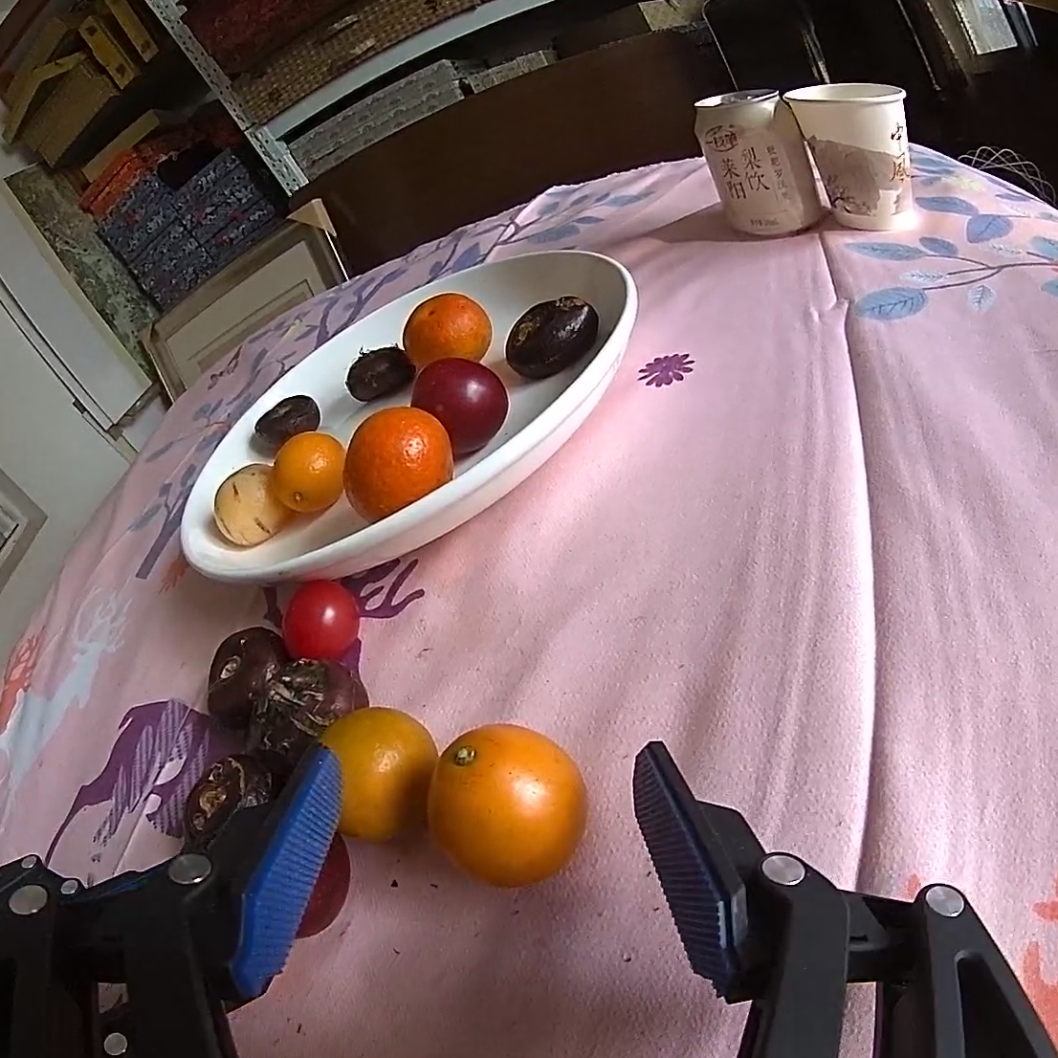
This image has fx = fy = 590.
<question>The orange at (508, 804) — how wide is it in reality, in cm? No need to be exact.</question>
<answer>3 centimetres</answer>
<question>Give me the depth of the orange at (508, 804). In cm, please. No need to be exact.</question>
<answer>11 centimetres</answer>
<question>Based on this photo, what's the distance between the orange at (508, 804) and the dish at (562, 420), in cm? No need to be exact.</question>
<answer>12 centimetres</answer>
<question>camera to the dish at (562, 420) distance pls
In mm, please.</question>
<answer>185 millimetres</answer>
